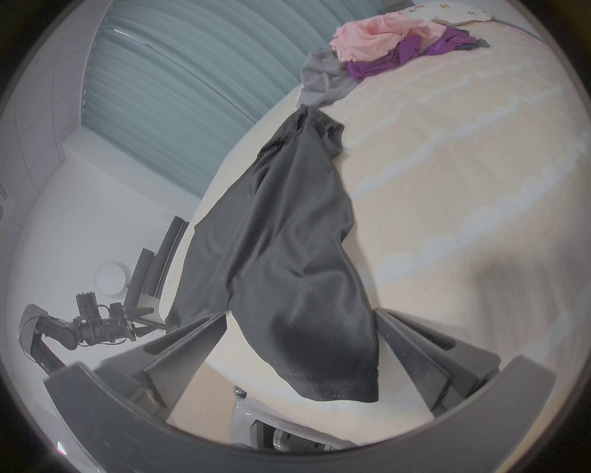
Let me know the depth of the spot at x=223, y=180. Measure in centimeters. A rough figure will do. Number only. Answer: 65
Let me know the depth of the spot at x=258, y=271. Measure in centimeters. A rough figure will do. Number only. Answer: 16
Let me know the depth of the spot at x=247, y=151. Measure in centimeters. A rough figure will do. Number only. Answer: 60
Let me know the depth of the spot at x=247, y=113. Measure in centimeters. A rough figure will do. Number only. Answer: 130
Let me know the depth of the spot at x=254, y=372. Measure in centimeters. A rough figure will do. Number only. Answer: 12
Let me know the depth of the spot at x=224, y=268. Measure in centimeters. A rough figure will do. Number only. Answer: 23
